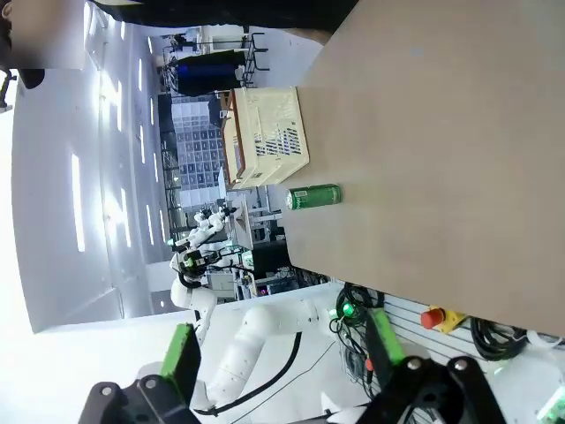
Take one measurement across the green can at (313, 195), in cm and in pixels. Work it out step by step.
True size ~ 13.8 cm
Edge pixels: (287, 200), (340, 192)
Size in pixels = sqrt((340 - 287)**2 + (200 - 192)**2) = 54 px
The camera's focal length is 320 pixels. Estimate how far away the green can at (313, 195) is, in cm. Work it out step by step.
Depth = focal length * true size / size in pixels = 320 * 13.8 / 54 = 81.8 cm
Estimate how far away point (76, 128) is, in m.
3.069
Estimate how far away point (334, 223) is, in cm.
85.1
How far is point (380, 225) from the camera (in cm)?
64.0
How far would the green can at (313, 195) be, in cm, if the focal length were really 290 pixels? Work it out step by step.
Depth = focal length * true size / size in pixels = 290 * 13.8 / 54 = 74.1 cm
